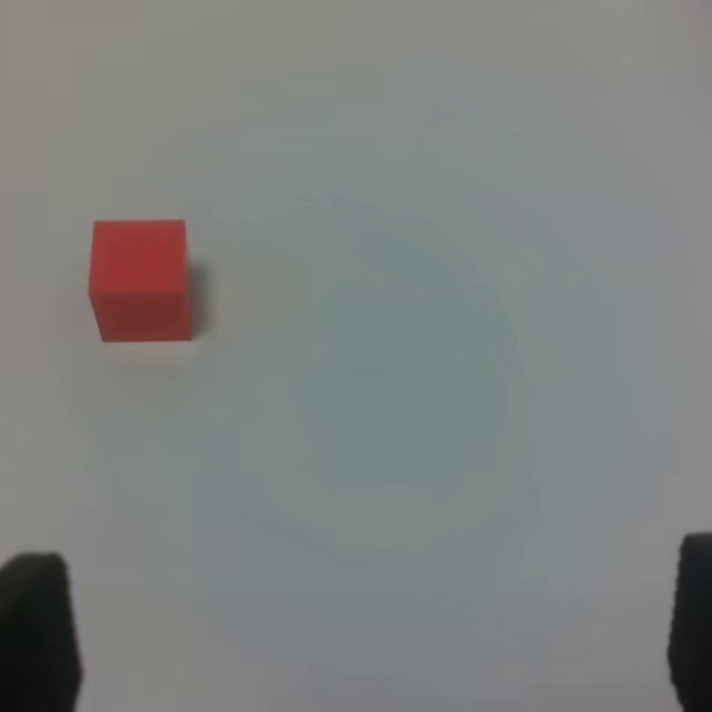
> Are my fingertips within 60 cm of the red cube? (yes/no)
yes
